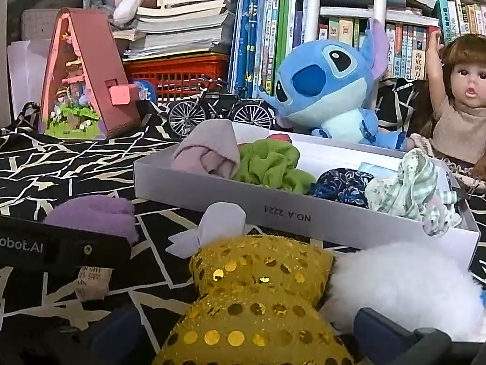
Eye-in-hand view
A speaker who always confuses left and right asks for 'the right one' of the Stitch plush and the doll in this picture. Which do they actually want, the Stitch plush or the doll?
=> the Stitch plush
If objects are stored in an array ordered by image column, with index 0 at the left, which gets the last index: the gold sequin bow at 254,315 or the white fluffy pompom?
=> the white fluffy pompom
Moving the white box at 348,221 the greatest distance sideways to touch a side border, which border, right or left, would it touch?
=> left
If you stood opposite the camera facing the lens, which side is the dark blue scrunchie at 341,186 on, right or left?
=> left
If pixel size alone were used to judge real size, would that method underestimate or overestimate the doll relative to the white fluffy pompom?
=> underestimate
